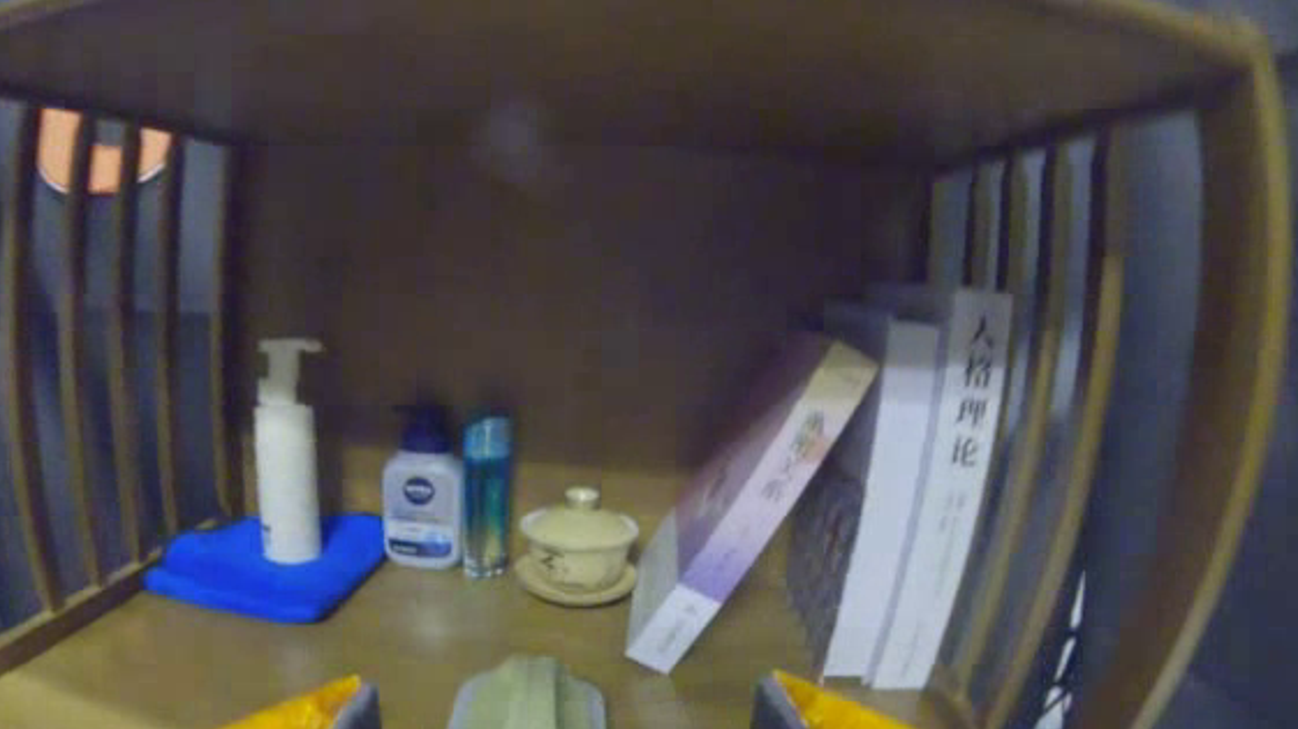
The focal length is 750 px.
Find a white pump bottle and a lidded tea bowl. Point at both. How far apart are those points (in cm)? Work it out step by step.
White pump bottle: at (288, 452), depth ≈ 49.7 cm
Lidded tea bowl: at (579, 545), depth ≈ 48.1 cm
Difference across the image ≈ 21.7 cm
Depth difference = 49.7 − 48.1 = 1.6 cm
Total distance = √(difference across the image² + depth difference²) = √(21.7² + 1.6²) = 21.8 cm
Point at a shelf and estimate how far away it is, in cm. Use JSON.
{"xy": [565, 28], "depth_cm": 27.4}
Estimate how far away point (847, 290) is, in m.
0.506
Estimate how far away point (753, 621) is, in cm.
48.5
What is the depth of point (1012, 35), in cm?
21.1
